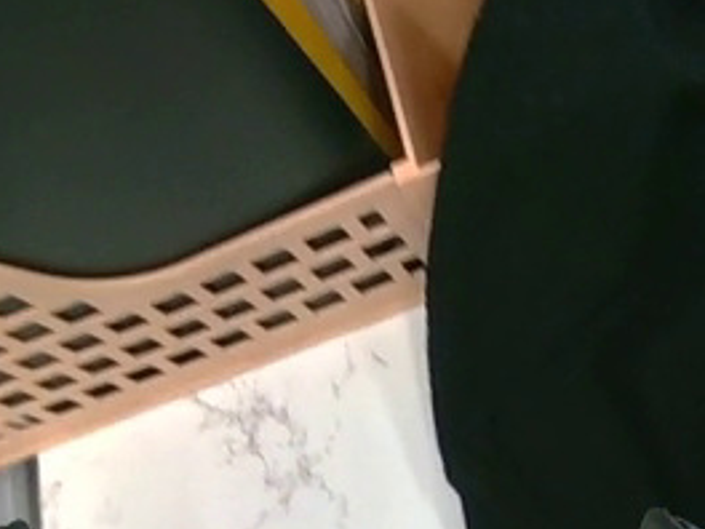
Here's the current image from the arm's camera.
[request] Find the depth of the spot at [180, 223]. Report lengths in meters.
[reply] Approx. 0.339 meters
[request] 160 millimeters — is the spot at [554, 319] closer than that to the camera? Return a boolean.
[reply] False
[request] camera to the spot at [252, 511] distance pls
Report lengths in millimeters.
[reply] Approx. 412 millimeters
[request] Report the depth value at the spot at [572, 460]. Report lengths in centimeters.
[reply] Approx. 36.0 centimeters
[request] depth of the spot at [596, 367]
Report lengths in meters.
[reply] Approx. 0.368 meters
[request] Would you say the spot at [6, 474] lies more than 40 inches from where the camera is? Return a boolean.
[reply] False
